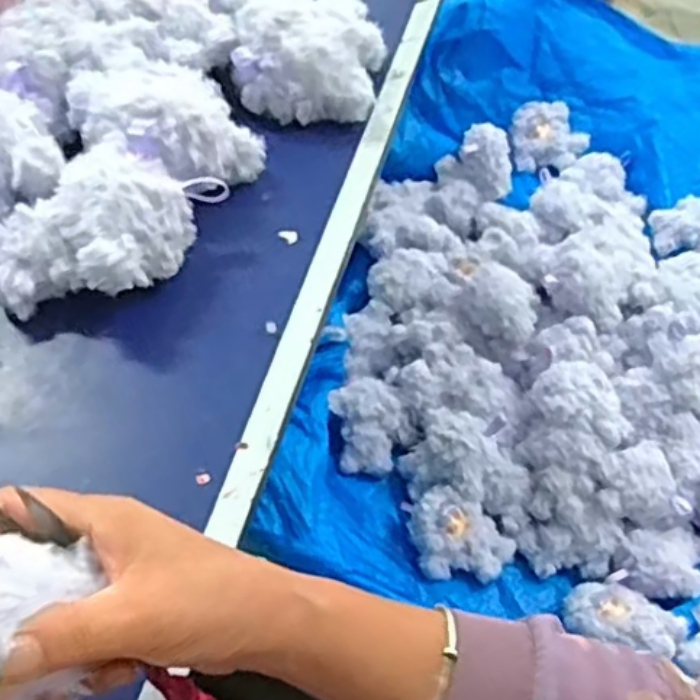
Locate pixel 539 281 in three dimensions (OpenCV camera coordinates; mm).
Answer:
(257, -86, 1150)

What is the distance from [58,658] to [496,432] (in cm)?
82.2

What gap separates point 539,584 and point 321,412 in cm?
34.9

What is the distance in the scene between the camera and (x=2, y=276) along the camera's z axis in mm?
525

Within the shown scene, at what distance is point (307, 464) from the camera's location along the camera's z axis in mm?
1007

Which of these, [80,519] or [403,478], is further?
[403,478]

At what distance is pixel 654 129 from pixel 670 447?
57.9cm

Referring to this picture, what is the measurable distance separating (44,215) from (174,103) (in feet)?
0.39

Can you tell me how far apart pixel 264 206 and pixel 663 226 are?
89.2 centimetres

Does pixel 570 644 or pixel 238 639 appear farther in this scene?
pixel 570 644

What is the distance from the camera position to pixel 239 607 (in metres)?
0.33

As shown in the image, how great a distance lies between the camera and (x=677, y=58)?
1.46 meters

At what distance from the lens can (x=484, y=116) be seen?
56.70 inches

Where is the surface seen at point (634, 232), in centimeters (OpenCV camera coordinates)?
(43.9, -17.3, 132.1)

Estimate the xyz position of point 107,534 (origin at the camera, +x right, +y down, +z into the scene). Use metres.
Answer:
(-0.095, 0.074, 0.325)

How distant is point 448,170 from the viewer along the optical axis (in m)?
1.37

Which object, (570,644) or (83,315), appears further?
(83,315)

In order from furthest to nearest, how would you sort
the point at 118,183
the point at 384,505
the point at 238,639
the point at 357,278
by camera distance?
1. the point at 357,278
2. the point at 384,505
3. the point at 118,183
4. the point at 238,639

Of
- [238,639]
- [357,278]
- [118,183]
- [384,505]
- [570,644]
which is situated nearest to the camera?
[238,639]

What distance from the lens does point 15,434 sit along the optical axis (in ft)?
1.61

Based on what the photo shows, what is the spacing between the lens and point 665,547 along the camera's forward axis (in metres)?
1.00

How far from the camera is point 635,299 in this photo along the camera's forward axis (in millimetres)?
1131

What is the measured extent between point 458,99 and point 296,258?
3.007ft
